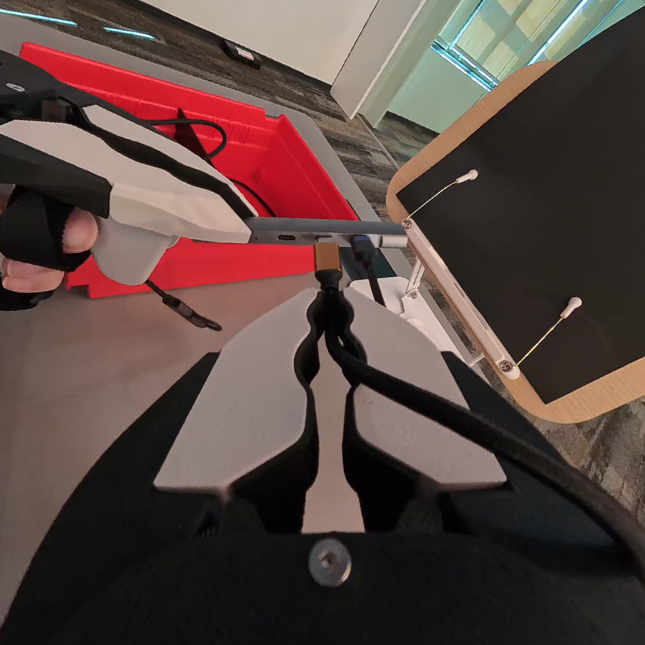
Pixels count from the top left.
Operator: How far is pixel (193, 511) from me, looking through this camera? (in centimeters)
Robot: Close to 6 centimeters.
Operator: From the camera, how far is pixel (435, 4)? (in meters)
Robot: Maybe 2.80 meters.
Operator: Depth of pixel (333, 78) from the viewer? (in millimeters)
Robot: It's about 3234 millimeters away.
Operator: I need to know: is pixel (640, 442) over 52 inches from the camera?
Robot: yes
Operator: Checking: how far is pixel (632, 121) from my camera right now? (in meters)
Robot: 0.33 meters.
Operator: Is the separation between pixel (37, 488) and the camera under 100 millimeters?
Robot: no
